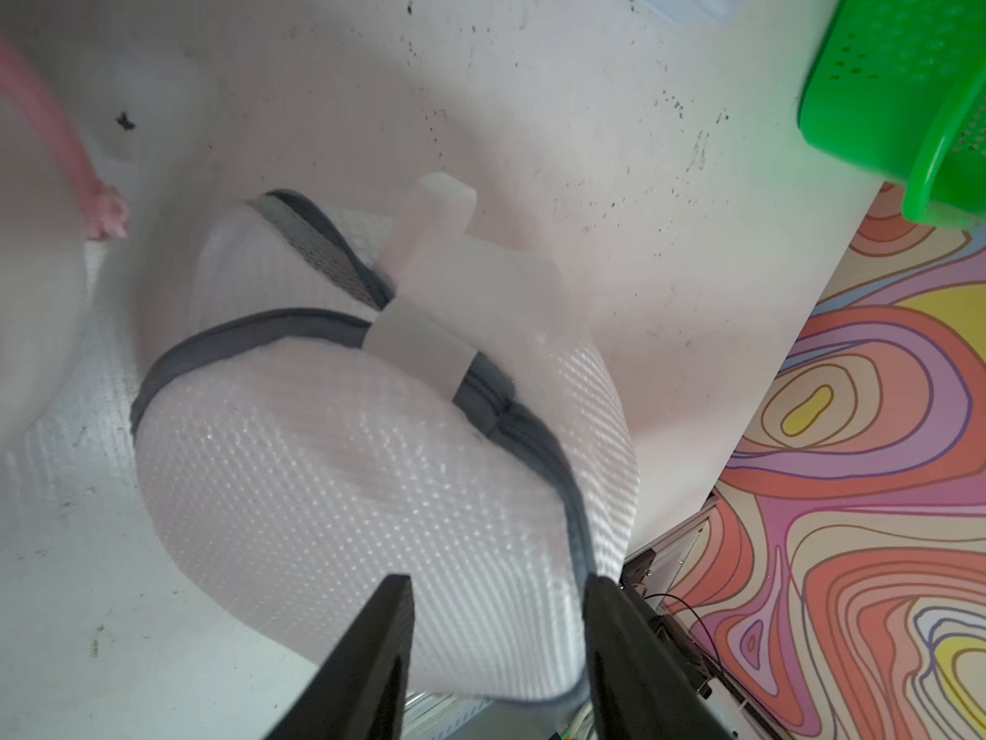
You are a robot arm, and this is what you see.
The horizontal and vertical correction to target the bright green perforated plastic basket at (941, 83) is 248 millimeters right and 115 millimeters up.
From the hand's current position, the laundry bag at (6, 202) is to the left.
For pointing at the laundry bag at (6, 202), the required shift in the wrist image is up.
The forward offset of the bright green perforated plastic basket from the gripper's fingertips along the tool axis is 210 millimeters.
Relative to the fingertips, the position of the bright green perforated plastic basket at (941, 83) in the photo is higher.
